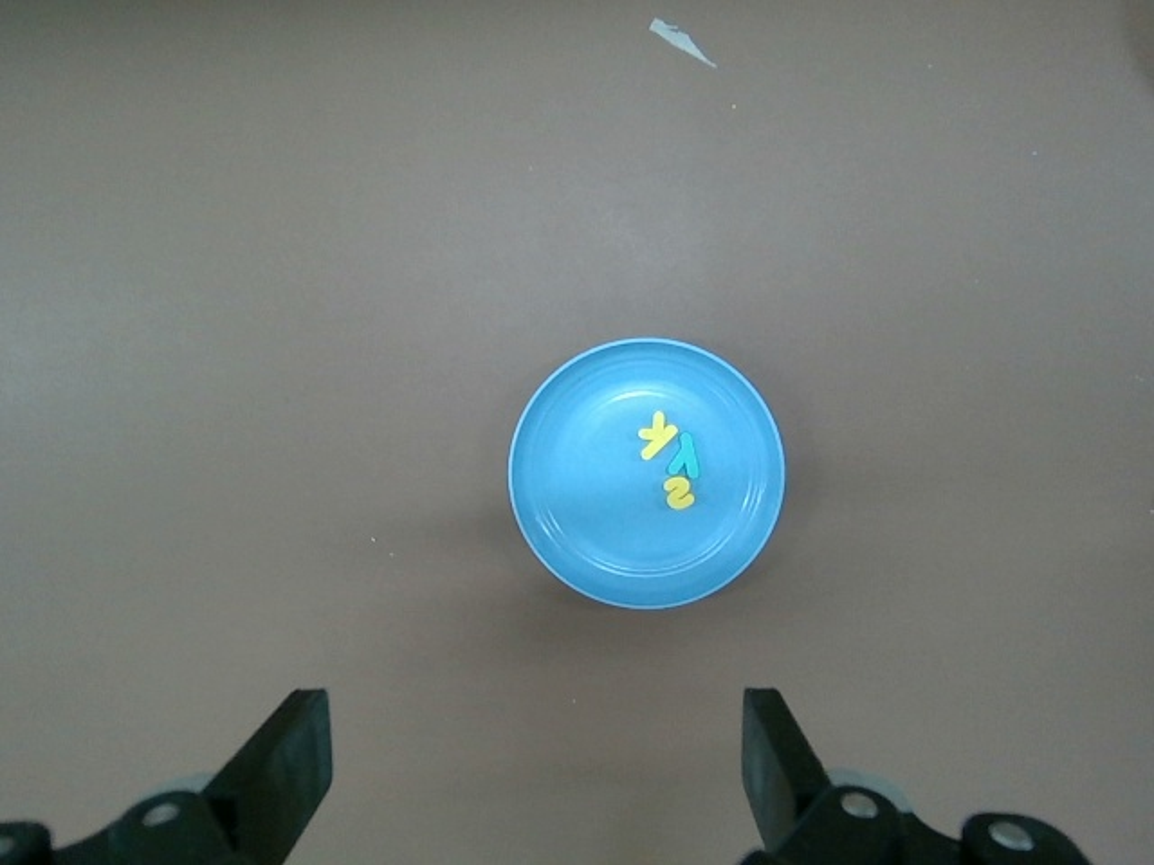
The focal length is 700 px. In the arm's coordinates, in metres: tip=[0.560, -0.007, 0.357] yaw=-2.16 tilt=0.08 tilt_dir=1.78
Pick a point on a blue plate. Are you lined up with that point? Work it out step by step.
Blue plate: at (642, 532)
Going straight down, the gripper lands at: (597, 452)
Error right in the image ≈ 0.033 m
Error up in the image ≈ -0.061 m
Image right, in the arm's axes = (cos(yaw), sin(yaw)) = (cos(-2.16), sin(-2.16)) = (-0.556, -0.831)
Image up, in the arm's axes = (-sin(yaw), cos(yaw)) = (0.831, -0.556)
Move = error right · image right + error up · image up = 0.033 · (-0.556, -0.831) + (-0.061) · (0.831, -0.556) = (-0.069, 0.006) m
Goal = tip + move = (0.560, -0.007) + (-0.069, 0.006) = (0.491, -0.001) m
Length of the move = √((-0.069)² + 0.006²) = 0.069 m
Lined up (within 0.02 m)? 0.069 ≥ 0.02, so no
